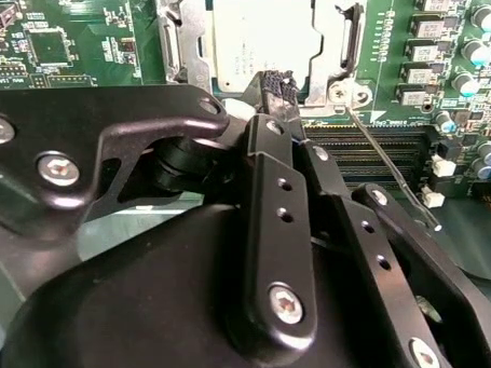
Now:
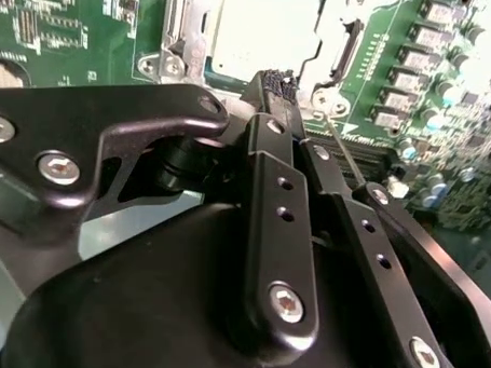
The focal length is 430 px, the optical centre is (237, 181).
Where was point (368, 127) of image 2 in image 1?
[397, 110]
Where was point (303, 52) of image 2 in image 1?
[307, 50]
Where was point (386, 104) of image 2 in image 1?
[410, 81]
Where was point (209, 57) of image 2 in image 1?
[214, 78]
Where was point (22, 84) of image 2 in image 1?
hidden
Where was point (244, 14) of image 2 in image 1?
[237, 28]
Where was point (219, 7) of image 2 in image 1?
[211, 27]
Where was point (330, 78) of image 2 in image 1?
[342, 69]
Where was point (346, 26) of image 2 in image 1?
[345, 13]
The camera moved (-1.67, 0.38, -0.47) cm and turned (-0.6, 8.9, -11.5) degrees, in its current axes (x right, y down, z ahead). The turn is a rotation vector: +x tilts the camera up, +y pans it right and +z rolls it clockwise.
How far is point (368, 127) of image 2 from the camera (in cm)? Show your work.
Match in image 1: (397, 110)
Lens distortion: small
Without the rotation = (397, 110) rotated by (0.6, -8.9, 11.5) degrees = (336, 134)
Shift in x = 336 - 368 = -32 px
Pixels from centre = 336 - 237 = 99 px
Depth = (focal length * move right - pixels from centre * move ahead) / shift = (430 * (-1.67) - 99 * (-0.47)) / (-32) = (-718.1 - (-46.53)) / (-32) = -671.57 / (-32) = 21.0 cm
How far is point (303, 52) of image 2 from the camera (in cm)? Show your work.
Match in image 1: (307, 50)
Lens distortion: small
Without the rotation = (307, 50) rotated by (0.6, -8.9, 11.5) degrees = (265, 57)
Shift in x = 265 - 303 = -38 px
Pixels from centre = 265 - 237 = 28 px
Depth = (focal length * move right - pixels from centre * move ahead) / shift = (430 * (-1.67) - 28 * (-0.47)) / (-38) = (-718.1 - (-13.16)) / (-38) = -704.94 / (-38) = 18.6 cm
